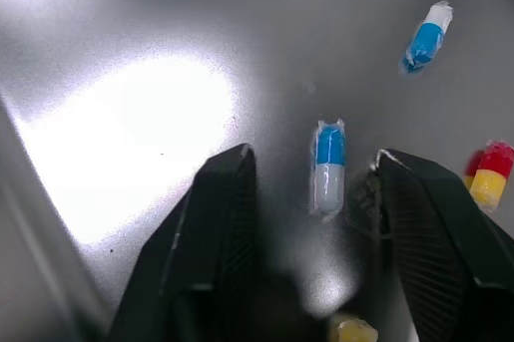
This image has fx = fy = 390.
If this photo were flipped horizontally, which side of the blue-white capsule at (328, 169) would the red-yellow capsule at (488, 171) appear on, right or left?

Left.

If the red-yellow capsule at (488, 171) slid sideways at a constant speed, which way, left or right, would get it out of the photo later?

Left.

